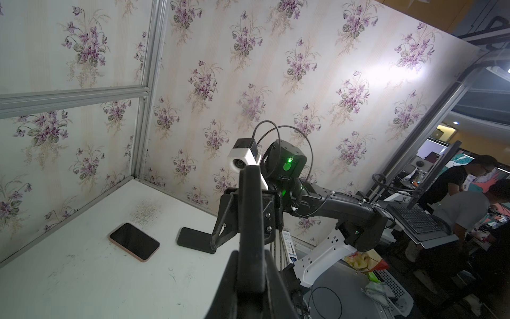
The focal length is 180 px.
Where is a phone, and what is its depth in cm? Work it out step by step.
Pixel: (128, 237)
Opposite edges: (116, 229), (153, 254)
Size in pixels = sqrt((153 - 116)**2 + (254 - 229)**2) = 45 px
Actual size ~ 15.3 cm
Distance = focal length * actual size / size in pixels = 180 * 15.3 / 45 = 61.2 cm
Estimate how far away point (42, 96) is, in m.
0.397
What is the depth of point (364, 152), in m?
0.741
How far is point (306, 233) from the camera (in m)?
0.923
